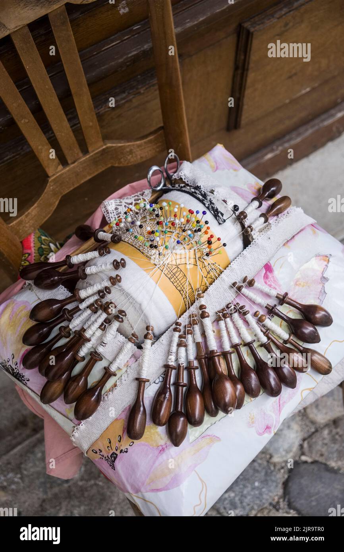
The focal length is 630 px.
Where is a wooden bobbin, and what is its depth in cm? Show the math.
Pixel: (140, 403)
Endpoints: (134, 439), (149, 325)
Size in pixels = sqrt((149 - 134)^2 + (439 - 325)^2) = 115 px
Real size: about 11.3 cm
Depth = focal length * real size / size in pixels = 630 * 11.3 / 115 = 61.9 cm
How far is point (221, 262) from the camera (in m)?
0.68
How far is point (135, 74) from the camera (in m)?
0.81
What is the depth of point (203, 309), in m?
0.65
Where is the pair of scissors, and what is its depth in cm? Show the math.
Pixel: (161, 174)
Endpoints: (150, 187), (177, 155)
Size in pixels = sqrt((177 - 150)^2 + (187 - 155)^2) = 42 px
Real size: about 4.6 cm
Depth = focal length * real size / size in pixels = 630 * 4.6 / 42 = 69.0 cm
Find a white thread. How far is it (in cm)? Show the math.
Pixel: (145, 358)
Endpoints: (142, 377), (147, 339)
Size in pixels = sqrt((147 - 142)^2 + (377 - 339)^2) = 38 px
Real size: about 3.8 cm
Depth = focal length * real size / size in pixels = 630 * 3.8 / 38 = 63.0 cm
